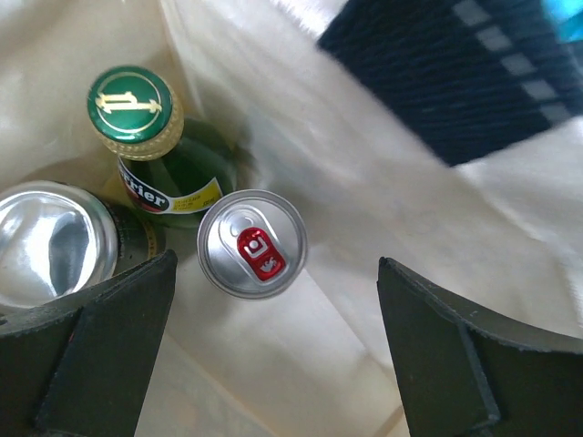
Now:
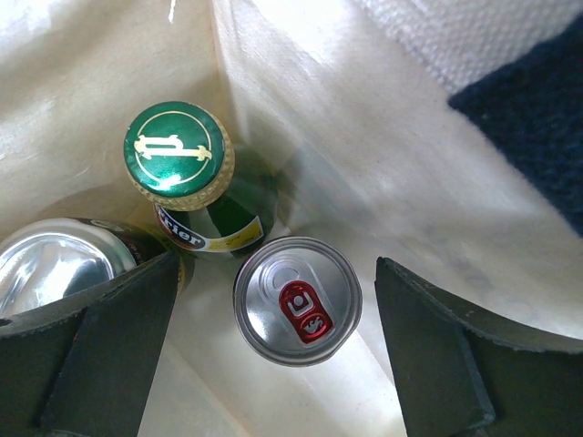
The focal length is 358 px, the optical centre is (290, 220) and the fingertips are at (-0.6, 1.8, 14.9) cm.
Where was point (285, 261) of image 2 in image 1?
[240, 211]
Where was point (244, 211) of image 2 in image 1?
[201, 172]
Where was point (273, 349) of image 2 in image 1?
[234, 287]
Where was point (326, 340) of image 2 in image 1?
[280, 277]
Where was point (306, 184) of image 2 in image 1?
[258, 147]
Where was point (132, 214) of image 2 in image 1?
[105, 185]
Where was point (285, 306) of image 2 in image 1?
[242, 249]
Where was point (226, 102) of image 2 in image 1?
[180, 78]
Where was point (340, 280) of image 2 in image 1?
[289, 226]
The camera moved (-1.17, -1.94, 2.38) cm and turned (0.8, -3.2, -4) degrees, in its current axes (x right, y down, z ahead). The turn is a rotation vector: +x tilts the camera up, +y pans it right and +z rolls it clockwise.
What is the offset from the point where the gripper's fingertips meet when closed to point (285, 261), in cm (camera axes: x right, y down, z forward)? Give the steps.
In image 1: (240, 211)
Lens distortion: small
Corrected for the turn = (240, 211) rotated by (-0.8, 3.2, 4) degrees = (261, 213)
Shift in y = 213 - 261 = -48 px
Pixels from centre = 213 - 220 = -7 px
Depth = (focal length * move down - pixels from centre * move ahead) / shift = (358 * (-1.94) - (-7) * 2.38) / (-48) = (-694.52 - (-16.66)) / (-48) = -677.86 / (-48) = 14.1 cm
Right of the camera = (x - centre x) * depth / focal length = (285 - 290) * 14.1 / 358 = -0.2 cm
Down from the camera = (y - centre y) * depth / focal length = (261 - 220) * 14.1 / 358 = 1.6 cm
Offset = (right, down, depth) - fingertips = (-0.2, 1.6, 14.1) - (-0.6, 1.8, 14.9) = (0.4, -0.2, -0.8) cm
Would closing now pinch that exact spot? yes
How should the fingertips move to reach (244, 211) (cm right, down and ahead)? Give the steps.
In image 1: (201, 172)
Lens distortion: small
Corrected for the turn = (201, 172) rotated by (-0.8, 3.2, 4) degrees = (225, 172)
Shift in y = 172 - 211 = -39 px
Pixels from centre = 172 - 220 = -48 px
Depth = (focal length * move down - pixels from centre * move ahead) / shift = (358 * (-1.94) - (-48) * 2.38) / (-39) = (-694.52 - (-114.24)) / (-39) = -580.28 / (-39) = 14.9 cm
Right of the camera = (x - centre x) * depth / focal length = (244 - 290) * 14.9 / 358 = -1.9 cm
Down from the camera = (y - centre y) * depth / focal length = (211 - 220) * 14.9 / 358 = -0.4 cm
Offset = (right, down, depth) - fingertips = (-1.9, -0.4, 14.9) - (-0.6, 1.8, 14.9) = (-1.3, -2.2, 0.0) cm
Would closing now pinch that exact spot? no
